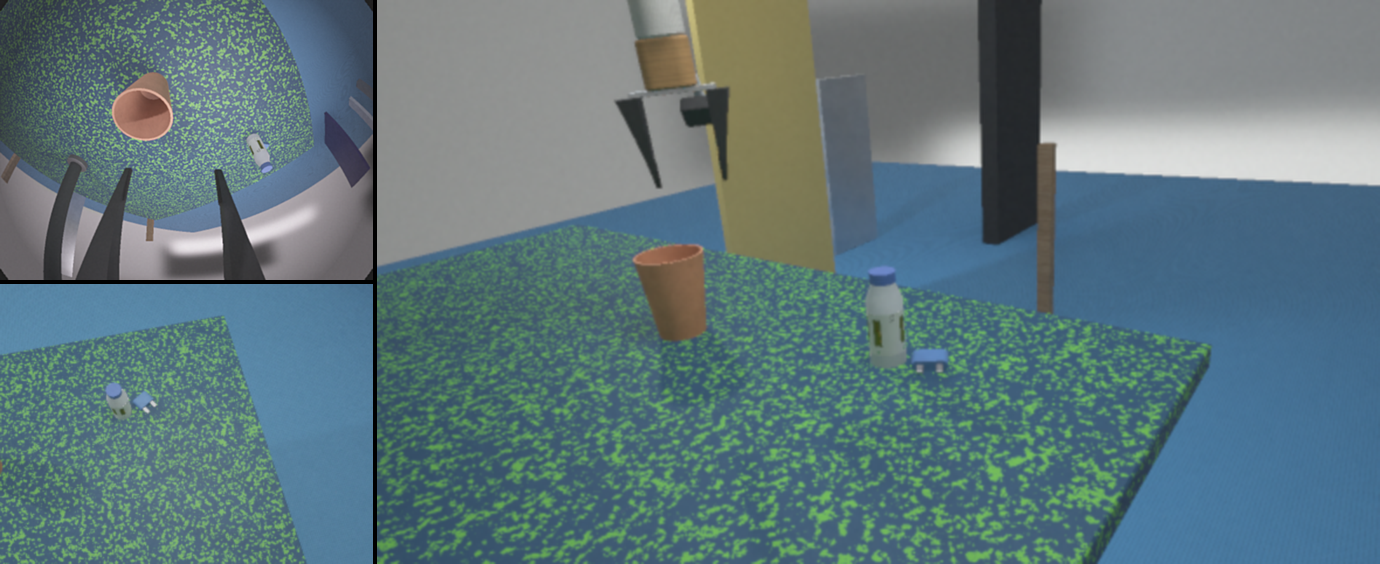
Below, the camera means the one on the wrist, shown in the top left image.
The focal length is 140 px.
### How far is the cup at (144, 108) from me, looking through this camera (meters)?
~0.260 m

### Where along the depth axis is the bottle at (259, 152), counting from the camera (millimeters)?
~325 mm

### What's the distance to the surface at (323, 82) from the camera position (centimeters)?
~83.1 cm

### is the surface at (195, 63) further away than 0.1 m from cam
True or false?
true

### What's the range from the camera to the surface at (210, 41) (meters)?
~0.209 m

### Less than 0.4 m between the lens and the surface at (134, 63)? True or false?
true

